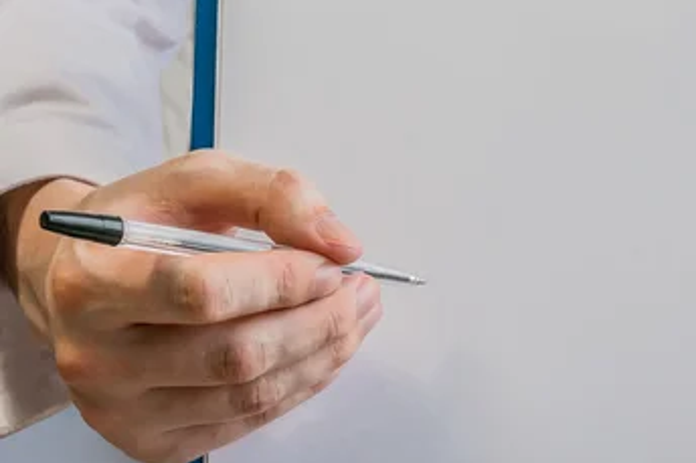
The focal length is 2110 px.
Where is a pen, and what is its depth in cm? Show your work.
Pixel: (187, 239)
Endpoints: (41, 219), (421, 280)
Apparent span = √((421 - 41)² + (280 - 219)²) = 385 px
Actual span ≈ 10.8 cm
Distance from the camera = focal length × actual span / apparent span = 2110 × 10.8 / 385 = 59.2 cm
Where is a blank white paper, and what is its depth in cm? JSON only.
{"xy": [553, 100], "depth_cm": 71.1}
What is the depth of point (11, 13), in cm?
78.5
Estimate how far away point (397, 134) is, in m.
0.71
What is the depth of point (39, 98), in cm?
77.0
